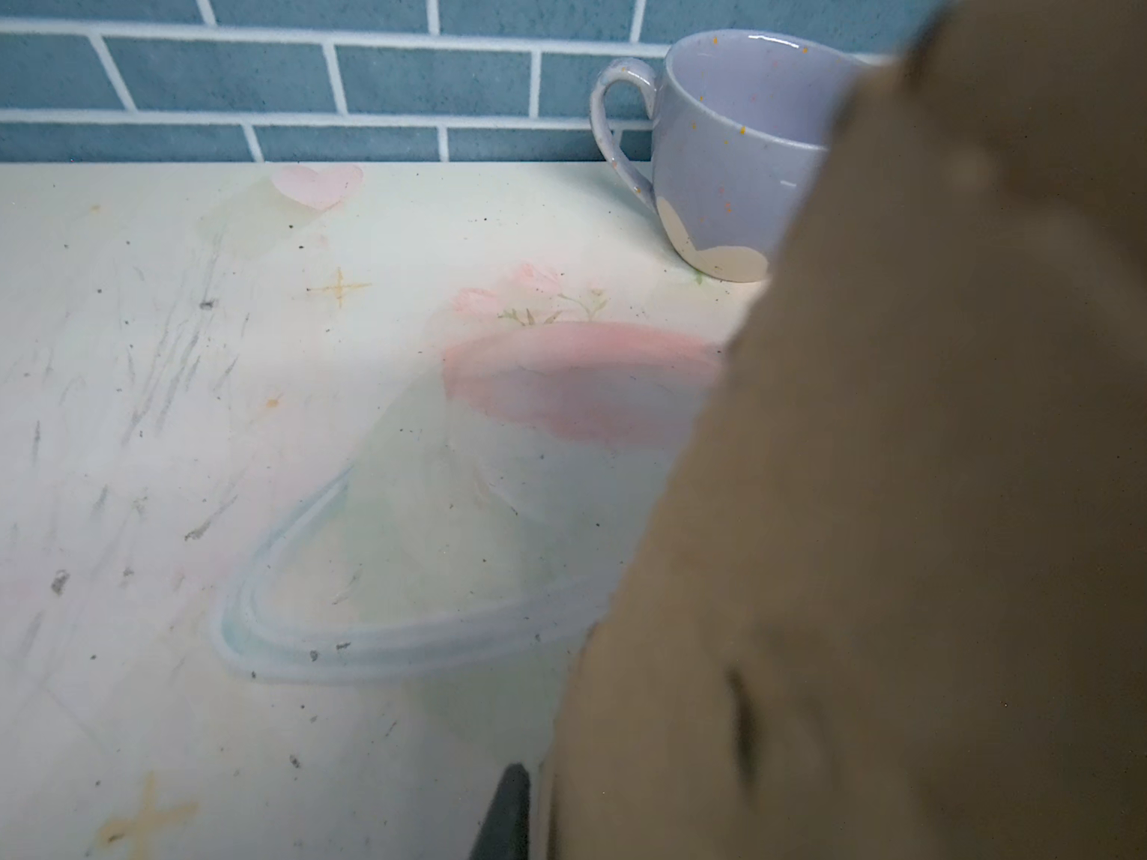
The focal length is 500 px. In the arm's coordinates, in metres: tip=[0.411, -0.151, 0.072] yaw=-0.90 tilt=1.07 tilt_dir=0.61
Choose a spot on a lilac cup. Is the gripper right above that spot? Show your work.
Lilac cup: at (741, 101)
Going straight down, the gripper lands at: (519, 812)
Error right in the picture ≈ 0.114 m
Error up in the picture ≈ 0.324 m
Picture right, in the arm's axes = (cos(yaw), sin(yaw)) = (cos(-0.90), sin(-0.90)) = (0.622, -0.783)
Picture up, in the arm's axes = (-sin(yaw), cos(yaw)) = (0.783, 0.622)
Move = error right · picture right + error up · picture up = 0.114 · (0.622, -0.783) + 0.324 · (0.783, 0.622) = (0.325, 0.112) m
Target = tip + move = (0.411, -0.151) + (0.325, 0.112) = (0.736, -0.039) m
Length of the move = √(0.325² + 0.112²) = 0.344 m
Lined up (within 0.02 m)? 0.344 ≥ 0.02, so no
